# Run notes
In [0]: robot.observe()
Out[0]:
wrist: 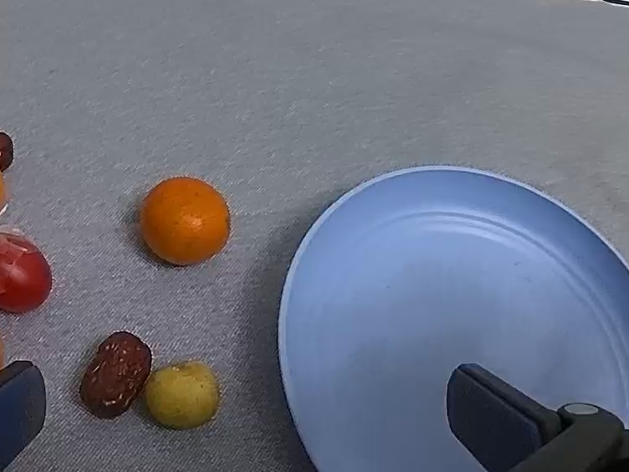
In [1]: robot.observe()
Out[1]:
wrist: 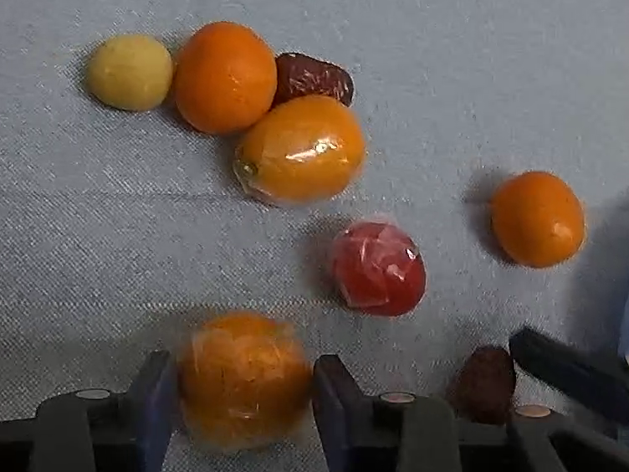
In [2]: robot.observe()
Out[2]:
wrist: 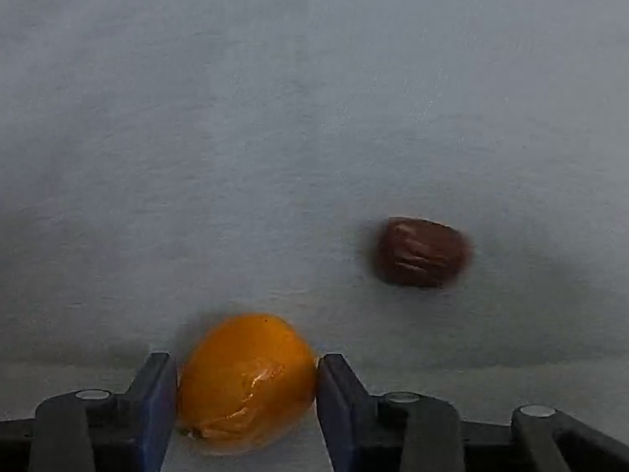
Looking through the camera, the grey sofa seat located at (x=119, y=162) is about 221mm away.
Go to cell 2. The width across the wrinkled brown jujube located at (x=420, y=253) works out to 23mm.
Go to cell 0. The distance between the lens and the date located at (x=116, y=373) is 221mm.
